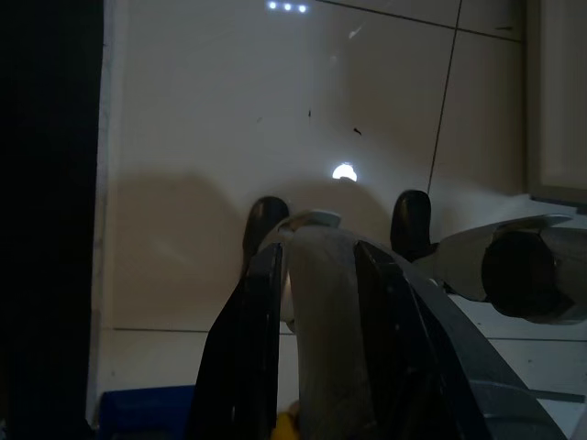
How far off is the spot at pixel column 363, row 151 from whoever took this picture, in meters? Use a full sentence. The spot at pixel column 363, row 151 lies at roughly 0.635 meters from the camera.
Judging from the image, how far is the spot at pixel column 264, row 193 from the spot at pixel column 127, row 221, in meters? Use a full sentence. The Euclidean distance from the spot at pixel column 264, row 193 to the spot at pixel column 127, row 221 measures 0.216 meters.
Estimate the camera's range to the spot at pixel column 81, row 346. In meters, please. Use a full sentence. From the lens, the spot at pixel column 81, row 346 is about 0.583 meters away.
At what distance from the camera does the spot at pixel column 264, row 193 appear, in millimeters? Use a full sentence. The estimated depth of the spot at pixel column 264, row 193 from the camera is 609 millimeters.
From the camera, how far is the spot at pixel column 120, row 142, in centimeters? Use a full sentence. The depth of the spot at pixel column 120, row 142 is 55.6 centimeters.
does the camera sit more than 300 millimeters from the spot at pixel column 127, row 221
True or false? true
